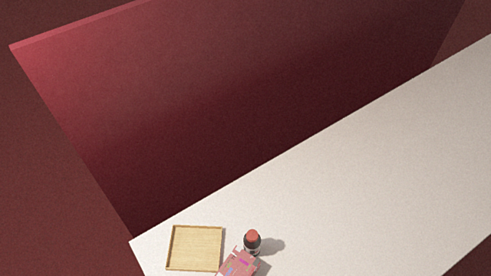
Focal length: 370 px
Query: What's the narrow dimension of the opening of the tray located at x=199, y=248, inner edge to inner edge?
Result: 11.7 centimeters
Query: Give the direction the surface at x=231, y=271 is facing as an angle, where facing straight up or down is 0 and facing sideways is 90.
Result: 0°
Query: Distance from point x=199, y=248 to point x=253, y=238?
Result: 17.8 centimeters
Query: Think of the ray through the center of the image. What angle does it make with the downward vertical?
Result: 36°
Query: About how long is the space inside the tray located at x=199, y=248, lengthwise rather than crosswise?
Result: 13.5 centimeters
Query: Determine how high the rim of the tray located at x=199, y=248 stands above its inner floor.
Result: 1.6 centimeters
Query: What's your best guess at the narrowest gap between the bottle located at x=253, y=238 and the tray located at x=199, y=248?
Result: 6.1 centimeters
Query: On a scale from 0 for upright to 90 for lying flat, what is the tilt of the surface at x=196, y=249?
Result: 90°
